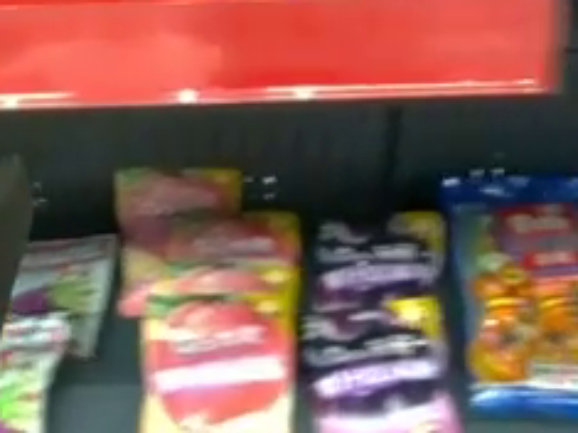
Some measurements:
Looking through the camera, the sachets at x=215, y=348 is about 0.624 m away.
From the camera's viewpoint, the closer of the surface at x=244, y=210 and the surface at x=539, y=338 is the surface at x=539, y=338.
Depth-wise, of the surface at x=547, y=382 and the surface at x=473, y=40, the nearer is the surface at x=473, y=40.
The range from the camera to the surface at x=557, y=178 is 0.746 m.
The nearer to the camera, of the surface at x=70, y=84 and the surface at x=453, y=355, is the surface at x=70, y=84.
